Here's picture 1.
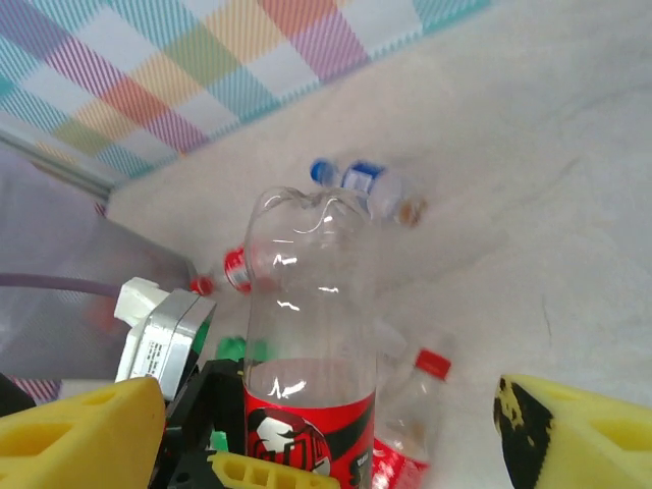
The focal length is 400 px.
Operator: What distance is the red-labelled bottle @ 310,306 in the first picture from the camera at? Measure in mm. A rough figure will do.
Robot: 193 mm
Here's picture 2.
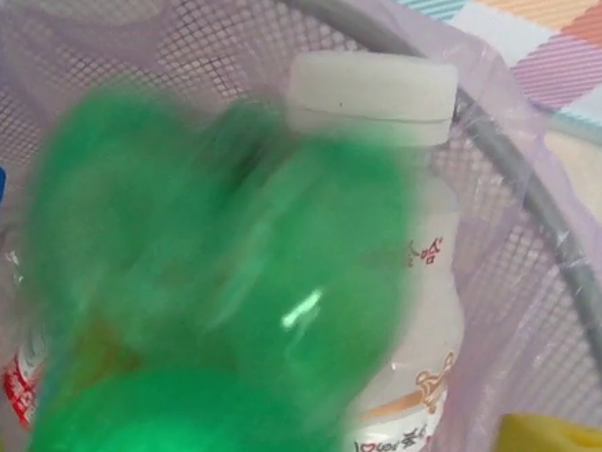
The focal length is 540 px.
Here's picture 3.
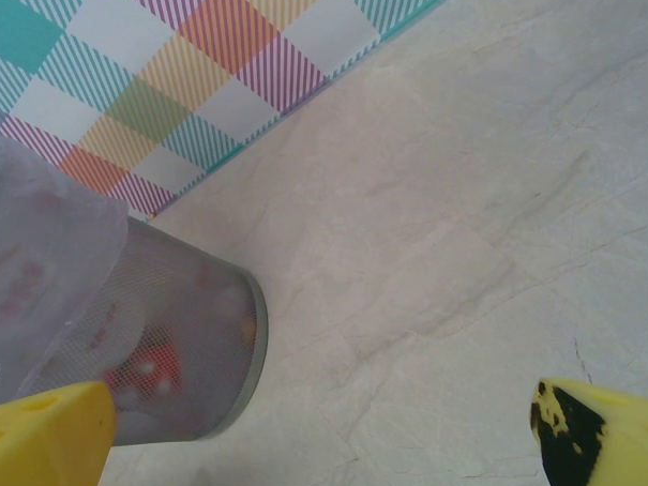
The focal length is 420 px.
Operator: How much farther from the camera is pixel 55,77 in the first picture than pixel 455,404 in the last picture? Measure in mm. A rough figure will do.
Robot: 343 mm
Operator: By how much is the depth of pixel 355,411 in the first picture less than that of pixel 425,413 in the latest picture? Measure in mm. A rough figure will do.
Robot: 128 mm
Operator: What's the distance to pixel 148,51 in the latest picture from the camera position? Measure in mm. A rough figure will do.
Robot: 506 mm
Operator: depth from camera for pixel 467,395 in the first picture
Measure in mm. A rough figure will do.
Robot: 356 mm
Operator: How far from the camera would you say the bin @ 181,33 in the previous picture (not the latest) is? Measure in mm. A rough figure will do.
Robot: 151 mm
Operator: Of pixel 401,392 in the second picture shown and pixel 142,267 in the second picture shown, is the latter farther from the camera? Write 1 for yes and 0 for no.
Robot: 0
